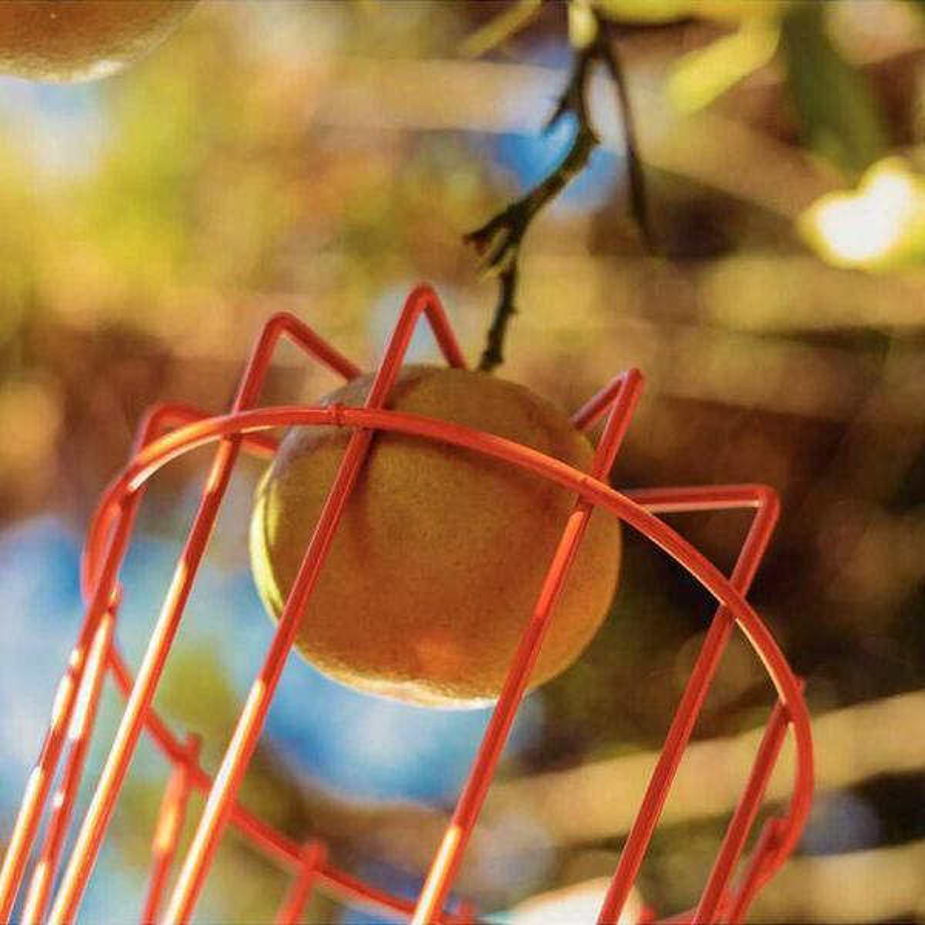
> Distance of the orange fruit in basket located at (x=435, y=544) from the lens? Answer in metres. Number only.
0.540
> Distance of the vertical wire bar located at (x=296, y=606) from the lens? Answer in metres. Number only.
0.505
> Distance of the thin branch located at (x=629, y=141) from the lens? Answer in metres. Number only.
0.593
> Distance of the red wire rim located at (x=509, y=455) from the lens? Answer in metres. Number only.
0.507
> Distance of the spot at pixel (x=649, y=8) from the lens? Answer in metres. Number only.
0.748
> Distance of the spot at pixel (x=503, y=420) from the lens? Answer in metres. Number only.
0.557
